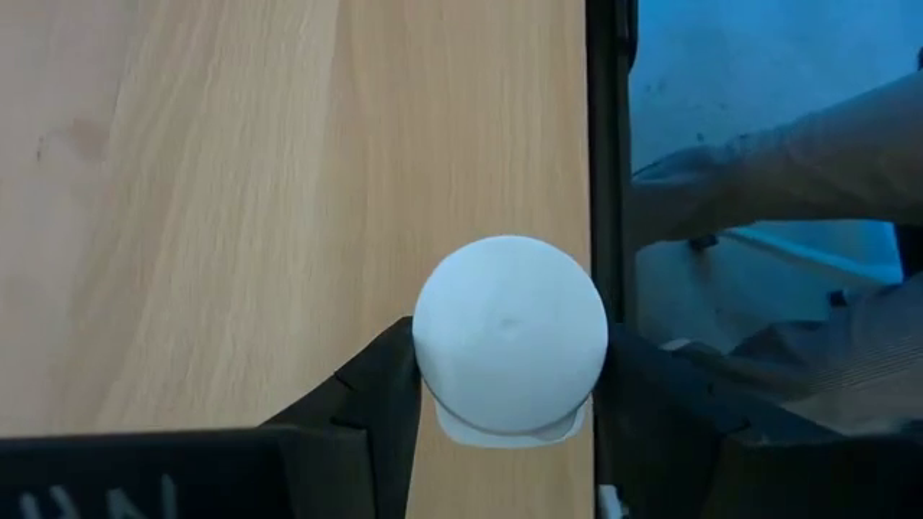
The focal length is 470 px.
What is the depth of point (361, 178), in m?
0.193
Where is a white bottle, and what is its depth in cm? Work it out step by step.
Pixel: (511, 330)
Edge pixels: (414, 342), (606, 342)
Size in the image = 606 − 414 = 192 px
Real size ≈ 3.8 cm
Depth = focal length × real size ÷ size in the image = 470 × 3.8 ÷ 192 = 9.3 cm
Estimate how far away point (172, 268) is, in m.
0.180
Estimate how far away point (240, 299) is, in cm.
17.9
